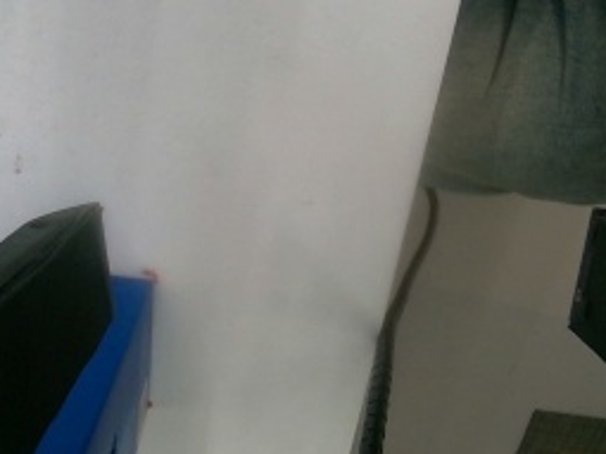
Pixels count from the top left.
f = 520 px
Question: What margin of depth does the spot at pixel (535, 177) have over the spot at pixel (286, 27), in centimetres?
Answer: 16.0 centimeters

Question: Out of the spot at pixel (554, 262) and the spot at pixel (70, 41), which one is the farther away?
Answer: the spot at pixel (554, 262)

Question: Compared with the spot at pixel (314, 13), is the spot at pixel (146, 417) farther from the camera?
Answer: yes

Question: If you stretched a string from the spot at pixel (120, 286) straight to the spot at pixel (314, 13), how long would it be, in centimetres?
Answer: 18.6 centimeters

